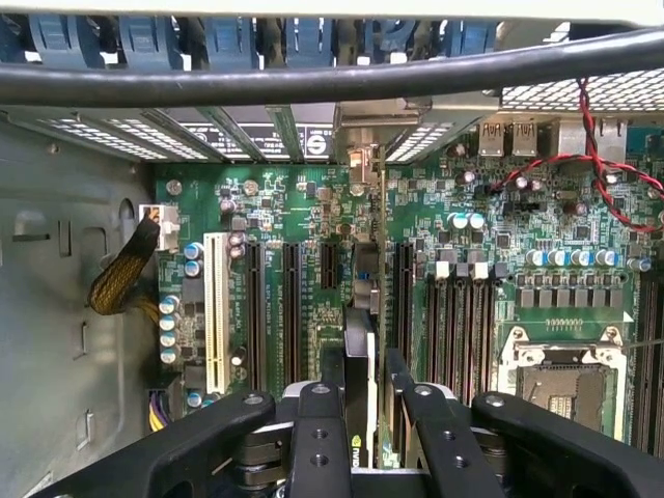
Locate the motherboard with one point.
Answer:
[289,208]

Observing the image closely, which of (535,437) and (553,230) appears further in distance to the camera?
(553,230)

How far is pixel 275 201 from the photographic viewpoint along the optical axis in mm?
226

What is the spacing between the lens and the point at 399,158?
7.95 inches

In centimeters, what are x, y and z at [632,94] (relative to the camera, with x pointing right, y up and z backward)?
(12.2, 6.5, -16.4)

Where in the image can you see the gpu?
(359, 358)

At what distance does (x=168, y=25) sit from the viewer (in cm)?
10.0

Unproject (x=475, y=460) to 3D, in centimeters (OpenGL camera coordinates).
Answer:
(2.8, -3.9, -7.7)

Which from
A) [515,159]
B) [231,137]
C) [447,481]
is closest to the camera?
[447,481]

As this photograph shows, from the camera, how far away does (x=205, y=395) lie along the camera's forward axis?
0.227 m

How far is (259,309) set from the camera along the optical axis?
8.90 inches

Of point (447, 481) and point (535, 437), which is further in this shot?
point (535, 437)

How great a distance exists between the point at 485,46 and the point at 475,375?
0.184 meters

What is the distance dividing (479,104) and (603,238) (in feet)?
0.542

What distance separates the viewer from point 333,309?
0.757ft

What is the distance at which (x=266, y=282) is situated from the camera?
0.228 m

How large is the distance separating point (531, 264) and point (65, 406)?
23.4cm

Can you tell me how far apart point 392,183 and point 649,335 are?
17.3 centimetres

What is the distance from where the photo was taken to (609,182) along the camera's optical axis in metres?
0.218
